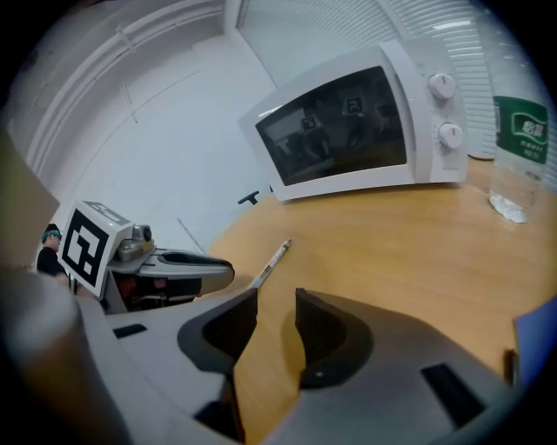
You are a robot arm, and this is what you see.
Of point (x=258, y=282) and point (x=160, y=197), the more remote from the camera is point (x=160, y=197).
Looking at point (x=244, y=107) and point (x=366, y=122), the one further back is point (x=244, y=107).
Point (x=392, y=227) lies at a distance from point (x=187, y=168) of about 155.1 cm.
